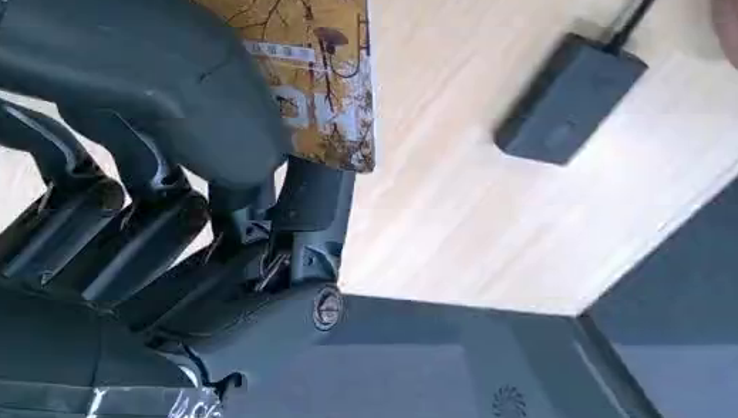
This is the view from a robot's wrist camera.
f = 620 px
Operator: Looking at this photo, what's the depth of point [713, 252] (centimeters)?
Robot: 248.0 cm
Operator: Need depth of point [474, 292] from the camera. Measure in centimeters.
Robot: 46.1 cm
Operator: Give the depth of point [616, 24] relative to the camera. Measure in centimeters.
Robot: 31.8 cm
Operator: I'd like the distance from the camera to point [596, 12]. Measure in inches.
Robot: 12.1 in
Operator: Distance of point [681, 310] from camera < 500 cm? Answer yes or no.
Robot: yes
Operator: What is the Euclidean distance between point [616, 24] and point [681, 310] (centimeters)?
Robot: 275.6 cm
